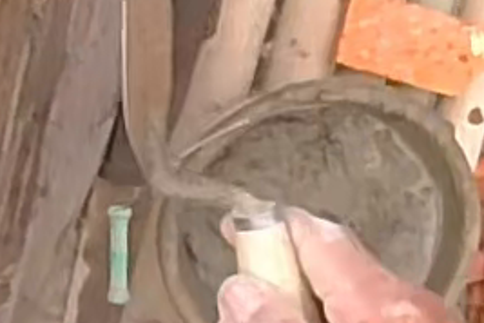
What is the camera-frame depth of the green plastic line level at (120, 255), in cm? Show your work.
Opposite edges: (119, 205), (119, 306)
True span parallel to the image plane ≈ 8.4 cm
Span in the image = 306 - 205 = 101 px
Focal length ≈ 1080 px
Depth = focal length · true span / span in the image = 1080 · 8.4 / 101 = 89.8 cm
